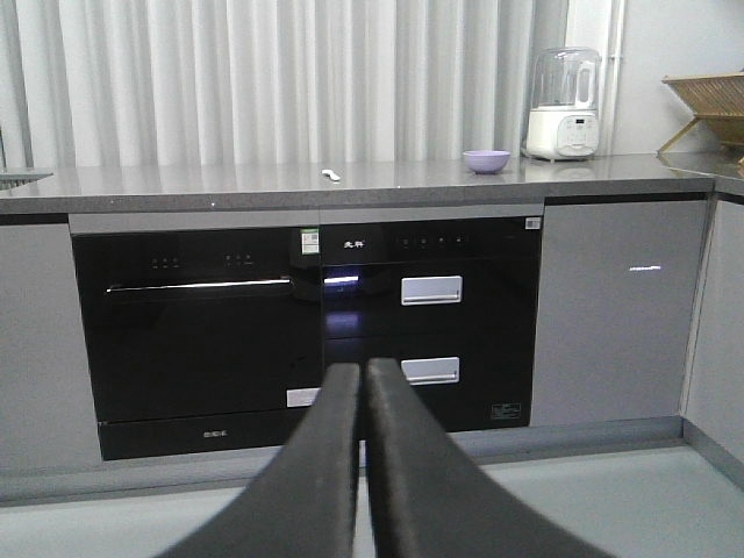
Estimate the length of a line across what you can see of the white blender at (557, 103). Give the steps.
Actual span: about 22.4 cm
Endpoints: (530, 103), (597, 105)
Span in pixels = sqrt((597 - 530)^2 + (105 - 103)^2) = 67 px
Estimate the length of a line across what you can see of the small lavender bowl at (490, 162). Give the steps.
Actual span: about 11.8 cm
Endpoints: (464, 162), (507, 162)
Span in pixels = 507 - 464 = 43 px
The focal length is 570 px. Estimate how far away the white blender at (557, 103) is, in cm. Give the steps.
Depth = focal length * actual span / span in pixels = 570 * 22.4 / 67 = 190.6 cm
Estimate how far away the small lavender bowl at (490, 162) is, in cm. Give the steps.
Depth = focal length * actual span / span in pixels = 570 * 11.8 / 43 = 156.4 cm
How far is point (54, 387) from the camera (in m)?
1.45
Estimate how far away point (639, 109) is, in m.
2.10
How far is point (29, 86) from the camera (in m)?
1.85
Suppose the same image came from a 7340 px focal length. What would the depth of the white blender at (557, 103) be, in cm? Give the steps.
Depth = focal length * actual span / span in pixels = 7340 * 22.4 / 67 = 2454.0 cm
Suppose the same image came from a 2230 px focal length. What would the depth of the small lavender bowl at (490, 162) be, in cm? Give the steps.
Depth = focal length * actual span / span in pixels = 2230 * 11.8 / 43 = 612.0 cm
